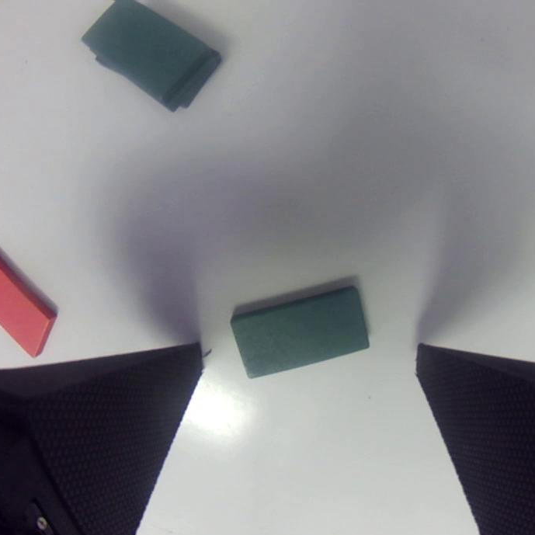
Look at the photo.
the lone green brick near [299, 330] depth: 11.3 centimeters
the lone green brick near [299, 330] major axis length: 4.2 centimeters
